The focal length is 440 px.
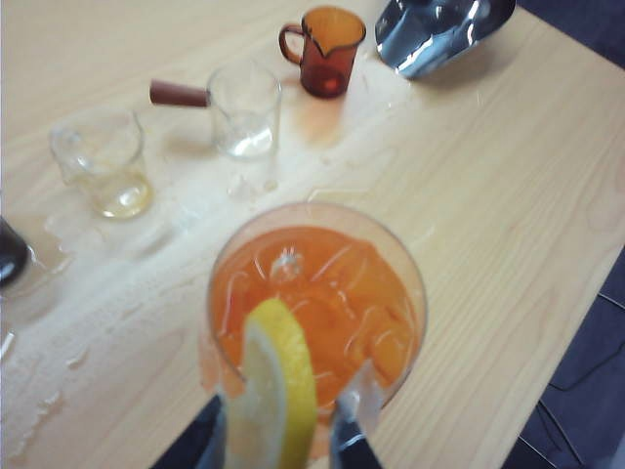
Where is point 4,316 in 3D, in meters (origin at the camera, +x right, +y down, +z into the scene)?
(-0.215, 0.055, 0.302)

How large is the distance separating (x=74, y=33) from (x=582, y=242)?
522mm

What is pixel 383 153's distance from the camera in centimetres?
42.0

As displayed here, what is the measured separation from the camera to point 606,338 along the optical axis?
1.181 meters

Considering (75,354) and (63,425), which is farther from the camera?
(75,354)

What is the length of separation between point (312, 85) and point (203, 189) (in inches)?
6.05

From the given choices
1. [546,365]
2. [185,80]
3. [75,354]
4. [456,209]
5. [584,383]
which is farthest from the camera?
[584,383]

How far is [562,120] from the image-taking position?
47.7 centimetres

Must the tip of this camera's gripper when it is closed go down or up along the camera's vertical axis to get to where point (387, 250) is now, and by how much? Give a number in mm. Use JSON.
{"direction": "up", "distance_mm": 25}

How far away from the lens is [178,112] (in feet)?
1.345

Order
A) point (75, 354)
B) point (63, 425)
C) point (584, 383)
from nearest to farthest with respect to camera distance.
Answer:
point (63, 425) < point (75, 354) < point (584, 383)

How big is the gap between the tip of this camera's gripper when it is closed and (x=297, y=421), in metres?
0.007

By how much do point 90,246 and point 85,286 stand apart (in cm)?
3.2

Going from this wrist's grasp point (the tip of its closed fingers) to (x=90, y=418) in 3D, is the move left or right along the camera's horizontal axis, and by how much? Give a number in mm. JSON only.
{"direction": "left", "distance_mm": 135}

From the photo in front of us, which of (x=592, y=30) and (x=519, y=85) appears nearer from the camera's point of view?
(x=519, y=85)

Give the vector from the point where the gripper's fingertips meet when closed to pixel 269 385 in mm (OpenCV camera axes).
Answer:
(-2, -5, 2)

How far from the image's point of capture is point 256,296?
140mm

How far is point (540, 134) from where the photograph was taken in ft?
1.516

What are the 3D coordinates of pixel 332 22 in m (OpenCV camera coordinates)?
(0.011, -0.200, 0.418)

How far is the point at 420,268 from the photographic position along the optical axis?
0.365 metres

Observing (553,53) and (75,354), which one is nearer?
(75,354)

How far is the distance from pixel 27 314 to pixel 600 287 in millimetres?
445

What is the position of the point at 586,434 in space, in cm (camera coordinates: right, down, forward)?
(62.8, 47.0, 105.0)

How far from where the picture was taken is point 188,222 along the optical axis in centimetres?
35.6

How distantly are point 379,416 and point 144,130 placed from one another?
12.06 inches

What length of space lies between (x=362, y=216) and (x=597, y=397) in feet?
3.435

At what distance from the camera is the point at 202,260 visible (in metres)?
0.342
